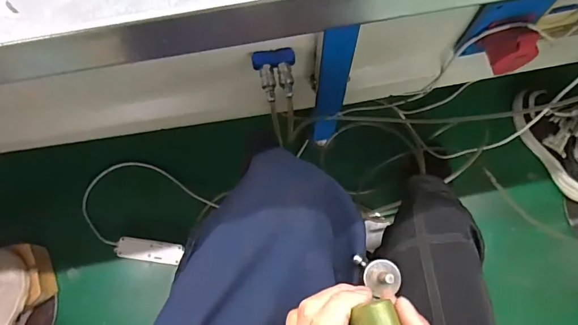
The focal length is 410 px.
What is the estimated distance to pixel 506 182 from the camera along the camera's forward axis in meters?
1.004

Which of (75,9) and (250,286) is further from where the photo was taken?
(250,286)

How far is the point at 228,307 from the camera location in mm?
382

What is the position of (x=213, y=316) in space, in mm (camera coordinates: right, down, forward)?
(-70, 143, 379)

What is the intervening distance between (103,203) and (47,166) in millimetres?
176

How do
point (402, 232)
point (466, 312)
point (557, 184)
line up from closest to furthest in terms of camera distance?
1. point (466, 312)
2. point (402, 232)
3. point (557, 184)

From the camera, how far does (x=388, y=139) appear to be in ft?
3.045

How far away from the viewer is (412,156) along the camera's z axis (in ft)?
2.969

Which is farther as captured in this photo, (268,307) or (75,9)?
(268,307)

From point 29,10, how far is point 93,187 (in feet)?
2.557

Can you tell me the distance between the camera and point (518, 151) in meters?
0.998

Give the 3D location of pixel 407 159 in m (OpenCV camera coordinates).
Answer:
(0.263, -0.007, 0.912)

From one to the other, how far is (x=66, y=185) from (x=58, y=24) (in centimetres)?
92.1

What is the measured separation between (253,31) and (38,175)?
775 mm

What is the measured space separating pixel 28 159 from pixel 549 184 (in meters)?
1.259

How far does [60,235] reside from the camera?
110.3cm

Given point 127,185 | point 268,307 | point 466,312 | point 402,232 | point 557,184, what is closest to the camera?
point 268,307

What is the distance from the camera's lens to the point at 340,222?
475 millimetres

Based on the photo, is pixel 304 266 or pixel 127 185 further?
pixel 127 185

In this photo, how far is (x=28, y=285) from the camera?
845 millimetres

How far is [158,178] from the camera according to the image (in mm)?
1141

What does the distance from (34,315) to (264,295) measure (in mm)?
773

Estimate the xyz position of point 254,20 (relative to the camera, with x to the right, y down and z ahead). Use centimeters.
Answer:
(-4.6, -19.2, 55.4)
